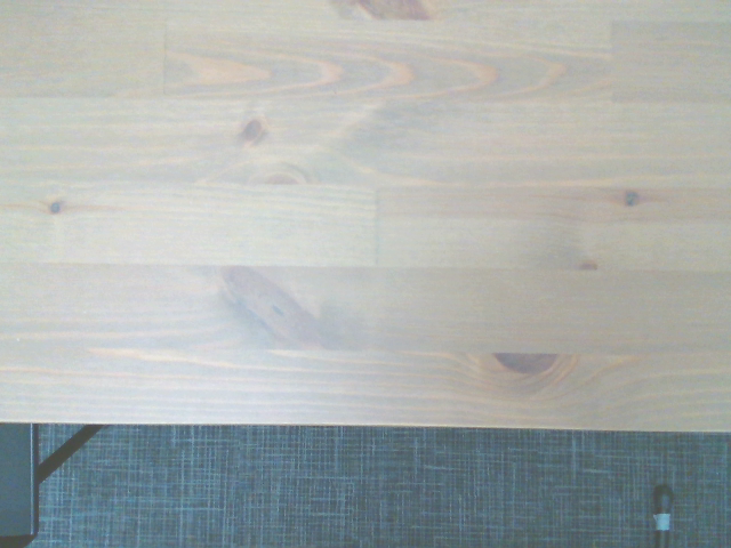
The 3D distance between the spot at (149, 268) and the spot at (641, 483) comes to 1113 mm.
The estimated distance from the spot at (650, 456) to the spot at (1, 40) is 1206 mm.
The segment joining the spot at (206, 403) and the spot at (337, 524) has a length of 918 mm.
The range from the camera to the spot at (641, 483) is 1245 mm.
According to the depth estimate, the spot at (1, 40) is 409 mm from the camera.
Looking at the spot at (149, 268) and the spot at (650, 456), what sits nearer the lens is the spot at (149, 268).
